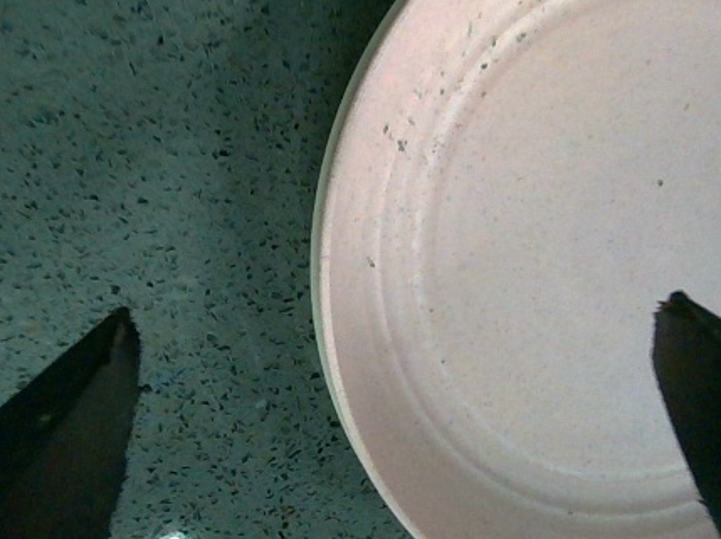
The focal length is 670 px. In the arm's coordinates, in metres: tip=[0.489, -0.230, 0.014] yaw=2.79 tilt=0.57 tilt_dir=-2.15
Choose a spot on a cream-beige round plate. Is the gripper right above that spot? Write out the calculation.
Cream-beige round plate: at (605, 113)
Going straight down, the gripper lands at: (325, 278)
Error right in the image ≈ 0.089 m
Error up in the image ≈ 0.049 m
Image right, in the arm's axes = (cos(yaw), sin(yaw)) = (cos(2.79), sin(2.79)) = (-0.939, 0.344)
Image up, in the arm's axes = (-sin(yaw), cos(yaw)) = (-0.344, -0.939)
Move = error right × image right + error up × image up = 0.089 × (-0.939, 0.344) + 0.049 × (-0.344, -0.939) = (-0.100, -0.015) m
Target = tip + move = (0.489, -0.230) + (-0.100, -0.015) = (0.389, -0.245) m
Length of the move = √((-0.100)² + (-0.015)²) = 0.101 m
Lined up (within 0.02 m)? 0.101 ≥ 0.02, so no
